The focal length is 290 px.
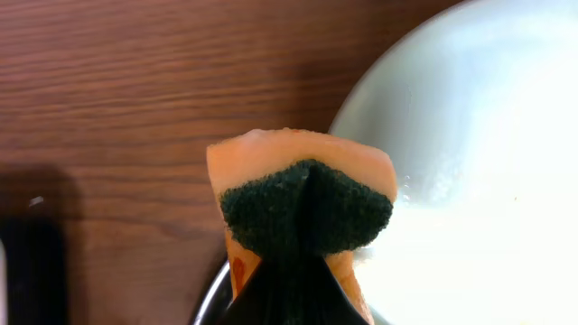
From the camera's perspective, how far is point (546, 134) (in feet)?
0.46

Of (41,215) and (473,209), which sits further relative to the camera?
(41,215)

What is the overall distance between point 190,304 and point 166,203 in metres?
0.06

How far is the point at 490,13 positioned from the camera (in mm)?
123

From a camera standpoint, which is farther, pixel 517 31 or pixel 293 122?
pixel 293 122

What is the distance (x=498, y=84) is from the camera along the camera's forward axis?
0.450 feet

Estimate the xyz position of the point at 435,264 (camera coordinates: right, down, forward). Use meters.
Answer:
(0.075, 0.052, 0.151)

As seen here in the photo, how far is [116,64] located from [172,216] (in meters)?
0.10

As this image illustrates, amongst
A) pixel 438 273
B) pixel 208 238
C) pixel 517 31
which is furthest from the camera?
pixel 208 238

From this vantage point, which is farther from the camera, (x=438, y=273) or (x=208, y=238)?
(x=208, y=238)

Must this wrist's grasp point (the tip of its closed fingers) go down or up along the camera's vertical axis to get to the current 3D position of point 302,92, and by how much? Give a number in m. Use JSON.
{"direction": "up", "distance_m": 0.075}

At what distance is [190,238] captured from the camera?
0.18 m

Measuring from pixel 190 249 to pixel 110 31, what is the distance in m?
0.15

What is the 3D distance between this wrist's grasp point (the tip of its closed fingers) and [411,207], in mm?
83

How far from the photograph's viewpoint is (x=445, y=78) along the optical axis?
13.9cm

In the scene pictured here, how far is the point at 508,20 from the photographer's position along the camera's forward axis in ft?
0.41

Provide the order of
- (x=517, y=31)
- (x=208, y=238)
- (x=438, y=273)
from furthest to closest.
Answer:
(x=208, y=238), (x=438, y=273), (x=517, y=31)

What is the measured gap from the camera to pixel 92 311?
18.7cm

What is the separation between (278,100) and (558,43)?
0.439 feet

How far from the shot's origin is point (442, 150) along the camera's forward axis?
145mm

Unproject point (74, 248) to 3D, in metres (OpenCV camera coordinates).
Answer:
(-0.141, 0.056, 0.189)

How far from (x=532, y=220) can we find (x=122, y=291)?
0.779 ft

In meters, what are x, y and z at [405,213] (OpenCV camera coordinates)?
(0.058, 0.026, 0.149)

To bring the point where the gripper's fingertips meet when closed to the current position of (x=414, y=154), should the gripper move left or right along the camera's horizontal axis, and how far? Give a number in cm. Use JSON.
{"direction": "right", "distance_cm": 6.3}

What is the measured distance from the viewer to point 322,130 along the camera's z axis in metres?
0.17

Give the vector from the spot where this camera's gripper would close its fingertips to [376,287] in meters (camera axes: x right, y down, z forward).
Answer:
(0.046, 0.032, 0.058)

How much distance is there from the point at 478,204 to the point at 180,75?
0.18m
